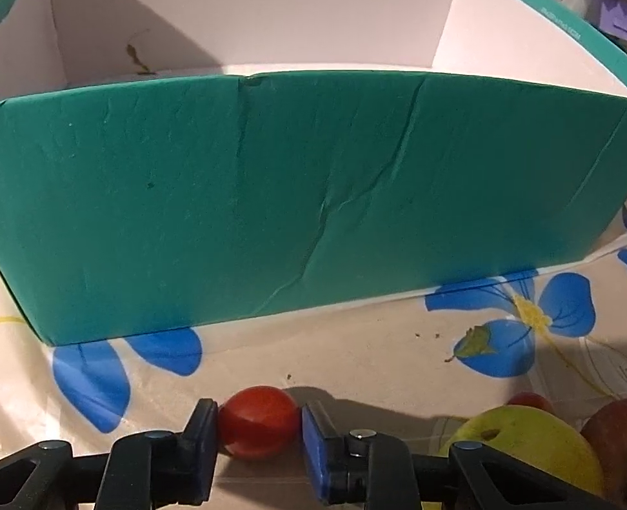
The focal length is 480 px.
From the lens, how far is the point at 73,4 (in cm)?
24.2

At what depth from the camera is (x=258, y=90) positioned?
0.110 meters

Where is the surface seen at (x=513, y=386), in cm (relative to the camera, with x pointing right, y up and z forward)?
(8.8, -5.4, 19.1)

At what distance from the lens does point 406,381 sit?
0.185 meters

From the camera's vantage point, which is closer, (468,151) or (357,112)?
(357,112)

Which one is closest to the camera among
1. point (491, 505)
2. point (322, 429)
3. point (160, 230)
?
point (491, 505)

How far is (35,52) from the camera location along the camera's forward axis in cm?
19.7

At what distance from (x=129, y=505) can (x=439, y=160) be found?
13.0 cm

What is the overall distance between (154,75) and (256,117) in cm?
22.4

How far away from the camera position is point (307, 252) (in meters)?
0.167

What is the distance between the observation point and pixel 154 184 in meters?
0.123

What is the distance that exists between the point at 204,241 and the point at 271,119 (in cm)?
4.7

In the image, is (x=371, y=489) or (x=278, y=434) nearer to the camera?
(x=371, y=489)

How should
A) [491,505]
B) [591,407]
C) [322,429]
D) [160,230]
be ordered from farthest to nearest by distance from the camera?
1. [591,407]
2. [160,230]
3. [322,429]
4. [491,505]

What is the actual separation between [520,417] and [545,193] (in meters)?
0.098

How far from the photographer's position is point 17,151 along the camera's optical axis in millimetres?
100

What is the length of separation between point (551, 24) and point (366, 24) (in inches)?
5.26

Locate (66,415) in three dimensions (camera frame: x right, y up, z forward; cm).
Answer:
(-8.8, -5.7, 15.0)

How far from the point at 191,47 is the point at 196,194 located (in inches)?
8.39

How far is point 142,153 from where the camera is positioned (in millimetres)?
114

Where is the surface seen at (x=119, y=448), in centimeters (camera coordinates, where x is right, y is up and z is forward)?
(-3.8, -3.8, 8.5)

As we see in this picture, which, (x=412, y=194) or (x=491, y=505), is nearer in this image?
(x=491, y=505)

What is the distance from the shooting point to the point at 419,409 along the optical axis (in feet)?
0.583
